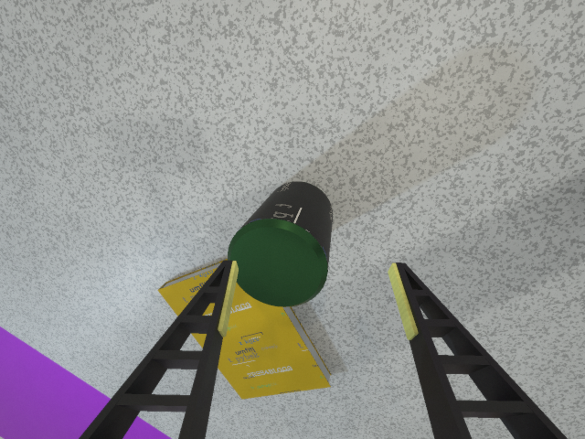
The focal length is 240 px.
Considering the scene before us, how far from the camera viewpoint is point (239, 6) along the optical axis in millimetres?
208

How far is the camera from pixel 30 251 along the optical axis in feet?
1.25

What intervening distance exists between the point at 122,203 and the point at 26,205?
0.16 metres

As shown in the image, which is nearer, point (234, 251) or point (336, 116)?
point (234, 251)

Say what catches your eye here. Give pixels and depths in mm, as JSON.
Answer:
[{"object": "book", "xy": [256, 341], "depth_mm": 338}, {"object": "can", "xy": [285, 246], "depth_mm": 163}]

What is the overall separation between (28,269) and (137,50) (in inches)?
15.98

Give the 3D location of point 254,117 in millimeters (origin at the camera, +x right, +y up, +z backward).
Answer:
(-37, 101, -241)

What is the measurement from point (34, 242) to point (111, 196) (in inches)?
7.33

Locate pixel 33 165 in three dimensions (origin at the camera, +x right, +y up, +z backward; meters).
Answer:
(-0.334, 0.069, -0.315)

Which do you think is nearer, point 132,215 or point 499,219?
point 499,219

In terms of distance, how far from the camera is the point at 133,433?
6.572 feet

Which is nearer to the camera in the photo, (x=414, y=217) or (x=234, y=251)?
(x=234, y=251)

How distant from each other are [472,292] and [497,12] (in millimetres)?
254

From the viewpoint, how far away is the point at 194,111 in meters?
0.25

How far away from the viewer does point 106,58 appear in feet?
0.80

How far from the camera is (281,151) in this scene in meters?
0.25

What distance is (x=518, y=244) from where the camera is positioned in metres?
0.24

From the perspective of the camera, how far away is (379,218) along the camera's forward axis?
256mm
